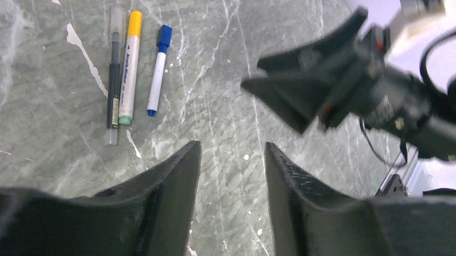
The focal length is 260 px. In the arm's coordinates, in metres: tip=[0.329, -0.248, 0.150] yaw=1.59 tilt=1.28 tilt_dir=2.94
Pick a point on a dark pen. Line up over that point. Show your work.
Dark pen: pixel (114, 73)
Spot straight below the gripper: (152, 169)
Offset right in the image: about -0.052 m
Offset up in the image: about 0.087 m
Image right, in the arm's axes = (cos(yaw), sin(yaw)) = (cos(1.59), sin(1.59)) = (-0.019, 1.000)
Image up, in the arm's axes = (-sin(yaw), cos(yaw)) = (-1.000, -0.019)
Move = offset right * image right + offset up * image up = -0.052 * (-0.019, 1.000) + 0.087 * (-1.000, -0.019) = (-0.086, -0.054) m
New position = tip + move = (0.329, -0.248) + (-0.086, -0.054) = (0.243, -0.302) m
Distance to move = sqrt((-0.086)^2 + (-0.054)^2) = 0.102 m
Lined up to begin with (within 0.02 m)? 0.102 >= 0.02, so no
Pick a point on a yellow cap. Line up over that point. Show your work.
Yellow cap: pixel (134, 22)
Spot straight below the gripper: (152, 169)
Offset right in the image: about -0.042 m
Offset up in the image: about 0.148 m
Image right, in the arm's axes = (cos(yaw), sin(yaw)) = (cos(1.59), sin(1.59)) = (-0.019, 1.000)
Image up, in the arm's axes = (-sin(yaw), cos(yaw)) = (-1.000, -0.019)
Move = offset right * image right + offset up * image up = -0.042 * (-0.019, 1.000) + 0.148 * (-1.000, -0.019) = (-0.147, -0.045) m
New position = tip + move = (0.329, -0.248) + (-0.147, -0.045) = (0.182, -0.293) m
Distance to move = sqrt((-0.147)^2 + (-0.045)^2) = 0.154 m
Lined up to begin with (within 0.02 m)? 0.154 >= 0.02, so no
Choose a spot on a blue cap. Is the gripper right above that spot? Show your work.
Blue cap: pixel (164, 36)
Spot straight below the gripper: (152, 169)
Offset right in the image: about -0.010 m, ignoring height (the point only appears right of the landing spot because of the viewpoint)
Offset up in the image: about 0.144 m
Image right, in the arm's axes = (cos(yaw), sin(yaw)) = (cos(1.59), sin(1.59)) = (-0.019, 1.000)
Image up, in the arm's axes = (-sin(yaw), cos(yaw)) = (-1.000, -0.019)
Move = offset right * image right + offset up * image up = -0.010 * (-0.019, 1.000) + 0.144 * (-1.000, -0.019) = (-0.144, -0.013) m
New position = tip + move = (0.329, -0.248) + (-0.144, -0.013) = (0.185, -0.261) m
Distance to move = sqrt((-0.144)^2 + (-0.013)^2) = 0.145 m
Lined up (within 0.02 m)? 0.145 >= 0.02, so no
